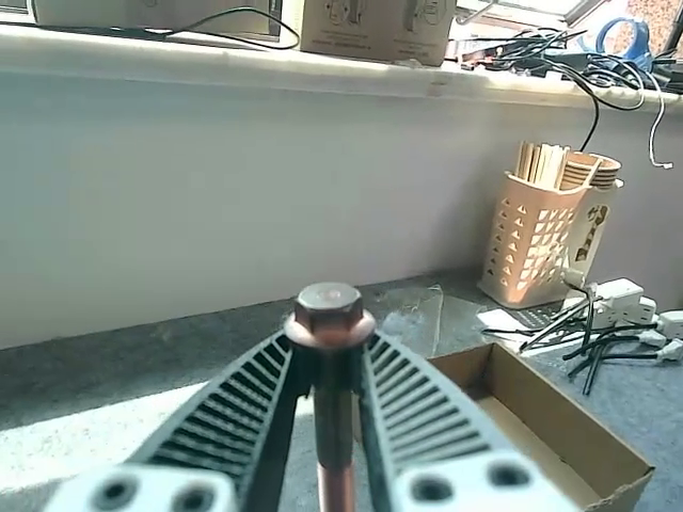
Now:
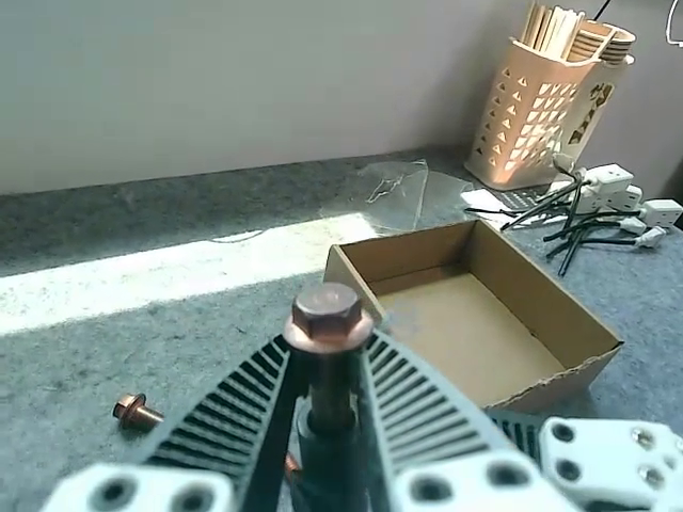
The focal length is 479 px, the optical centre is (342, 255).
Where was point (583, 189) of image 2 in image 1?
[596, 304]
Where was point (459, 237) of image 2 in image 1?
[478, 360]
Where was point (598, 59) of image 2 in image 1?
[588, 185]
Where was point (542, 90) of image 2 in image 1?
[541, 215]
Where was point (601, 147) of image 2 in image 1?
[609, 262]
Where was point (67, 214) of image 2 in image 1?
[109, 355]
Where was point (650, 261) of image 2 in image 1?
[676, 375]
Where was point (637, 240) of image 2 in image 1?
[659, 353]
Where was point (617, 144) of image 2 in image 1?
[626, 256]
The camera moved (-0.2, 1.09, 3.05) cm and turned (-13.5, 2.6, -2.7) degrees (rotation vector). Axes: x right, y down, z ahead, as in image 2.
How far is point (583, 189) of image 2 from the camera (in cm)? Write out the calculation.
In image 1: (596, 304)
Lens distortion: small
Corrected for the turn = (596, 304) rotated by (13.5, -2.6, 2.7) degrees = (569, 202)
Parallax in x = 569 - 583 = -14 px
Pixels from centre = 569 - 342 = 227 px
Depth = (focal length * move right - pixels from centre * move ahead) / parallax = (479 * (-0.2) - 227 * 3.05) / (-14) = (-95.8 - 692.35) / (-14) = -788.15 / (-14) = 56.3 cm
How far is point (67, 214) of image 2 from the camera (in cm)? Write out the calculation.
In image 1: (109, 355)
Lens distortion: small
Corrected for the turn = (109, 355) rotated by (13.5, -2.6, 2.7) degrees = (84, 230)
Parallax in x = 84 - 67 = 17 px
Pixels from centre = 84 - 342 = -258 px
Depth = (focal length * move right - pixels from centre * move ahead) / parallax = (479 * (-0.2) - (-258) * 3.05) / 17 = (-95.8 - (-786.9)) / 17 = 691.1 / 17 = 40.7 cm
